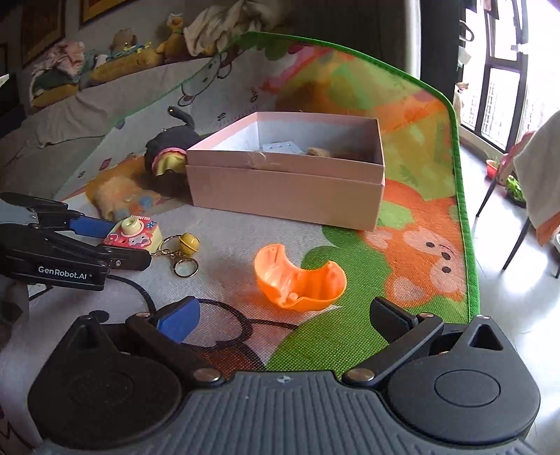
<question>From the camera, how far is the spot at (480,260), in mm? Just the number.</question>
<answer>979</answer>
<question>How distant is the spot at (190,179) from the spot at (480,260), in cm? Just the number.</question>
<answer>127.7</answer>
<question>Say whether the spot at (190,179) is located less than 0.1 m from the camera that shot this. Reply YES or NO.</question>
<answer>NO.</answer>
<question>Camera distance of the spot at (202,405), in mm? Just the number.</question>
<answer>44</answer>
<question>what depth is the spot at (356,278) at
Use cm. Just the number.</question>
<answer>19.4</answer>
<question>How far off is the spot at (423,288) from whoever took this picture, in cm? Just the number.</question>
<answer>18.0</answer>
